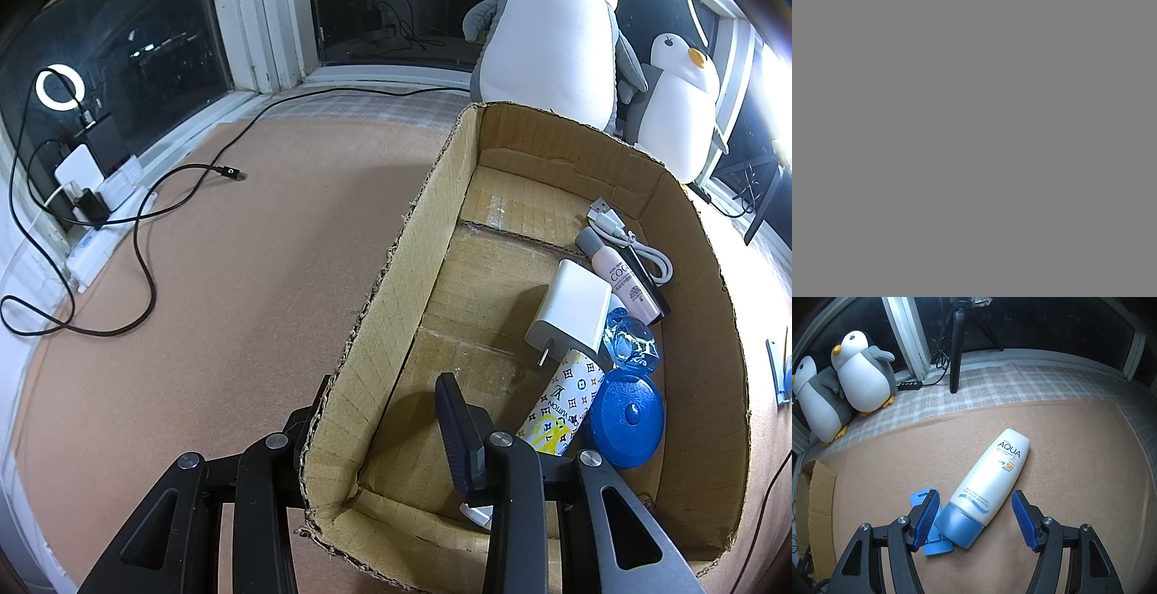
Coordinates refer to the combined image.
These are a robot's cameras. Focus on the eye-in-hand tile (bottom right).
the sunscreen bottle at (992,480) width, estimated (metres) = 0.046
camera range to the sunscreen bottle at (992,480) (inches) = 5.2
